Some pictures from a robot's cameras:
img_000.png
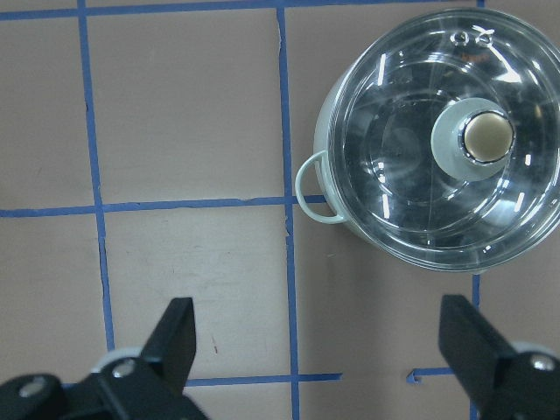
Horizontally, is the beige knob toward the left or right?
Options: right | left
right
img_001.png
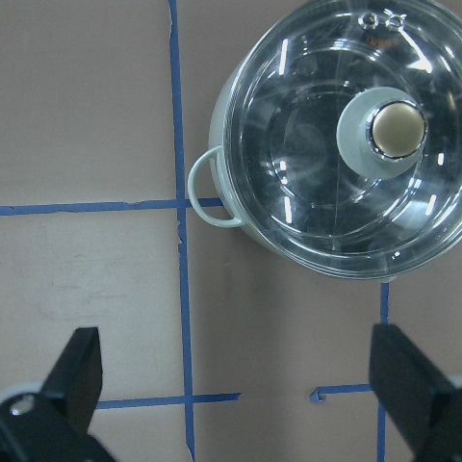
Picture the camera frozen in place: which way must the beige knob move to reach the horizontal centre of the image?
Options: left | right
left
